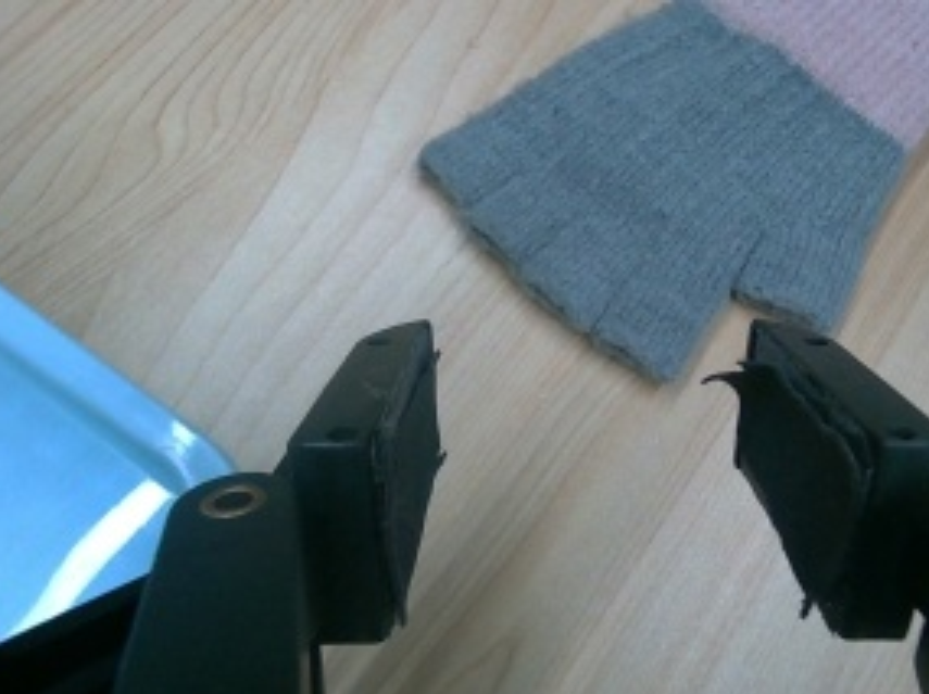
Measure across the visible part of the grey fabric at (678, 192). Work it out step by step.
Physical span: about 11.2 cm
Opposite edges: (534, 79), (840, 318)
Apparent span = sqrt((840 - 534)^2 + (318 - 79)^2) = 388 px
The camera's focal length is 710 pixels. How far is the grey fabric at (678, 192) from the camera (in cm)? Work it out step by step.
Depth = focal length * physical span / apparent span = 710 * 11.2 / 388 = 20.5 cm
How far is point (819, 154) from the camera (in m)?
0.210
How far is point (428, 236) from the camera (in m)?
0.191
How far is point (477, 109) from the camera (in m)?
0.208
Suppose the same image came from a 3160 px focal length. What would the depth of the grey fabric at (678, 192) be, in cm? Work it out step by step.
Depth = focal length * physical span / apparent span = 3160 * 11.2 / 388 = 91.2 cm
